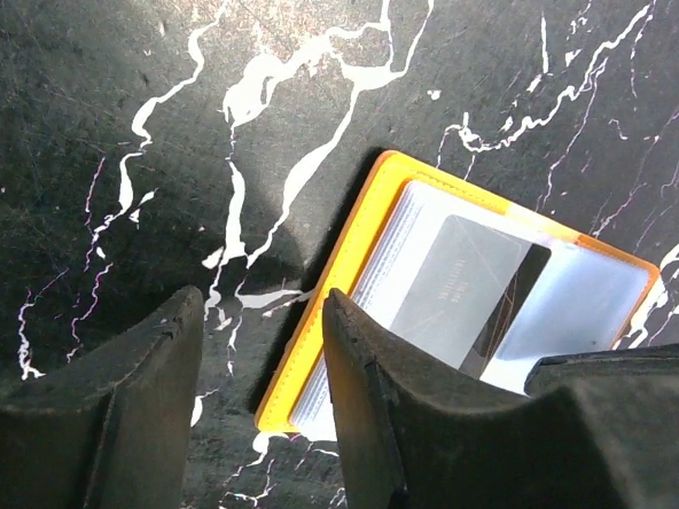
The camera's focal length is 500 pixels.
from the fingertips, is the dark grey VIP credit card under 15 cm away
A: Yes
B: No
A
